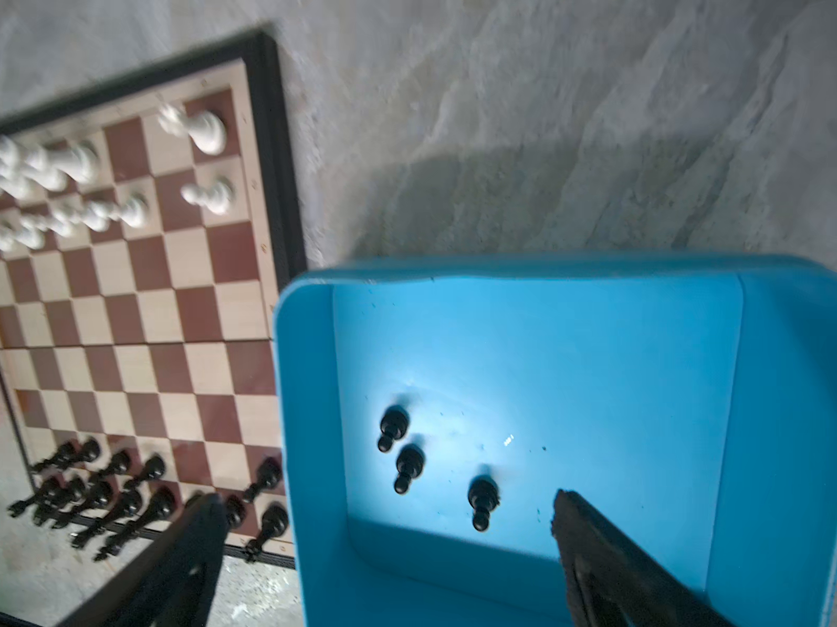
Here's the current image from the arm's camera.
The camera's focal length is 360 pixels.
To separate the black pawn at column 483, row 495 from the gripper, is it good advice to move the black pawn toward the camera image's right?
1: no
2: yes
2
If the board at column 129, row 316 gets towed away from the middle of the image, which side goes last, right or left?
1: left
2: right
2
